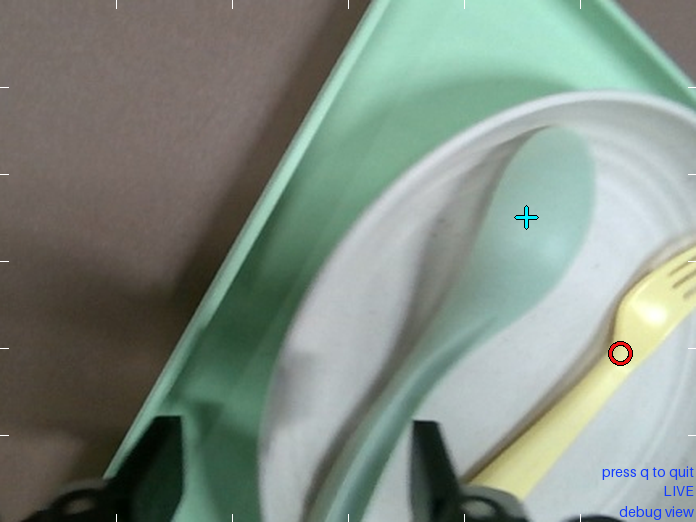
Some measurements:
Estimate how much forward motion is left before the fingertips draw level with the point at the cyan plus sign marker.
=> 0.6 in more.
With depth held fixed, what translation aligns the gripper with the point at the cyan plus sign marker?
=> Move the gripper 2.5 in to the right and 2.6 in up.
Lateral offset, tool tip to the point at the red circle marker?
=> I'd say 4.3 in to the right.
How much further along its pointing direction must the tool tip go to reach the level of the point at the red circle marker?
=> About 2.1 in.
